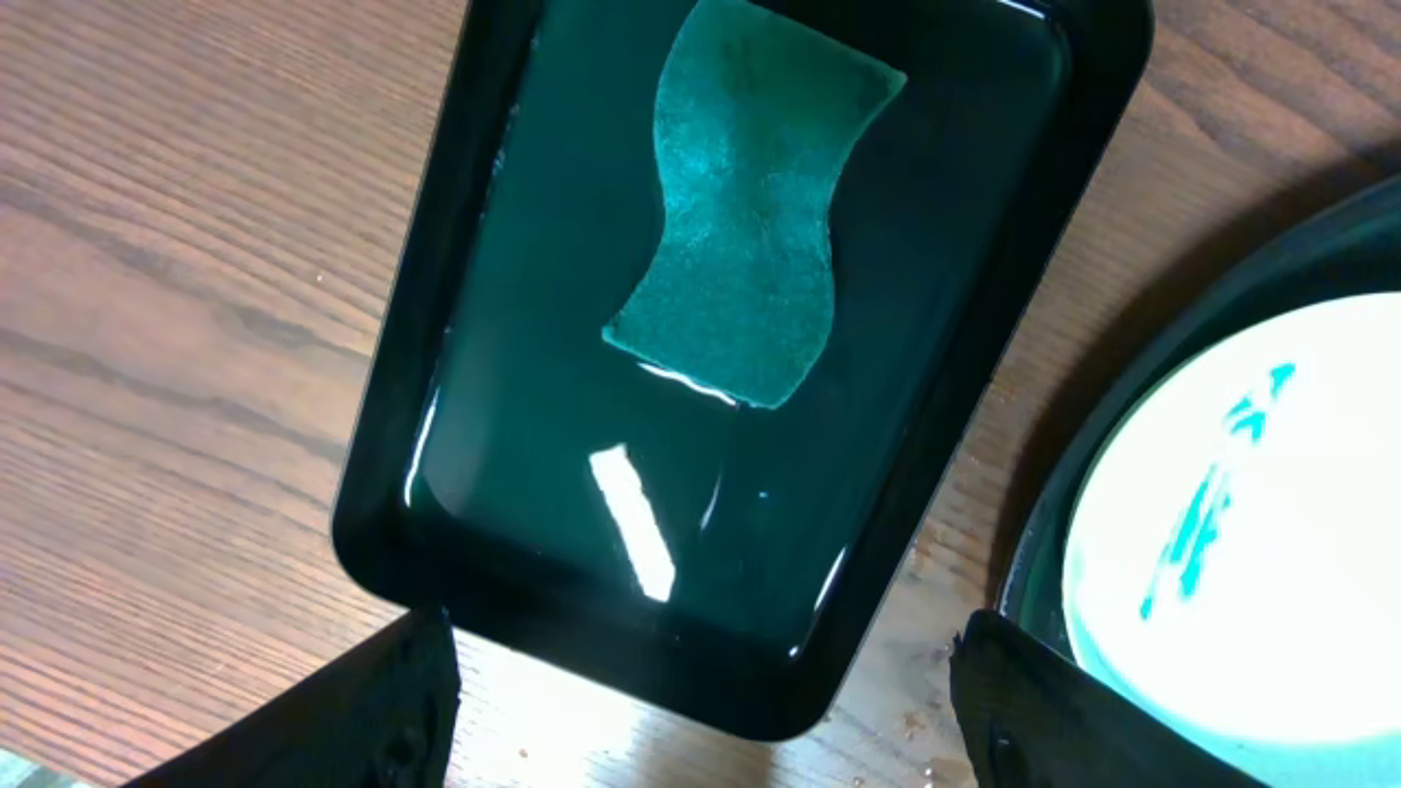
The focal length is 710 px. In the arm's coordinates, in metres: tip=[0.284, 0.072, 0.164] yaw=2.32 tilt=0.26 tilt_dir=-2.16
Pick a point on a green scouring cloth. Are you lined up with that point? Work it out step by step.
Green scouring cloth: pixel (771, 95)
Spot straight below the gripper: (732, 394)
Offset right in the image ≈ 0.010 m
Offset up in the image ≈ 0.101 m
Image right, in the arm's axes = (cos(yaw), sin(yaw)) = (cos(2.32), sin(2.32)) = (-0.681, 0.732)
Image up, in the arm's axes = (-sin(yaw), cos(yaw)) = (-0.732, -0.681)
Move = offset right × image right + offset up × image up = 0.010 × (-0.681, 0.732) + 0.101 × (-0.732, -0.681) = (-0.081, -0.061) m
Target = tip + move = (0.284, 0.072) + (-0.081, -0.061) = (0.203, 0.011) m
Length of the move = √((-0.081)² + (-0.061)²) = 0.101 m
Lined up (within 0.02 m)? 0.101 ≥ 0.02, so no
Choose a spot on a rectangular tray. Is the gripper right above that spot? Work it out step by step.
Rectangular tray: pixel (653, 528)
Spot straight below the gripper: (732, 394)
Offset right in the image ≈ -0.031 m
Offset up in the image ≈ -0.054 m
Image right, in the arm's axes = (cos(yaw), sin(yaw)) = (cos(2.32), sin(2.32)) = (-0.681, 0.732)
Image up, in the arm's axes = (-sin(yaw), cos(yaw)) = (-0.732, -0.681)
Move = offset right × image right + offset up × image up = -0.031 × (-0.681, 0.732) + (-0.054) × (-0.732, -0.681) = (0.061, 0.014) m
Target = tip + move = (0.284, 0.072) + (0.061, 0.014) = (0.345, 0.086) m
Length of the move = √(0.061² + 0.014²) = 0.063 m
Lined up (within 0.02 m)? 0.063 ≥ 0.02, so no
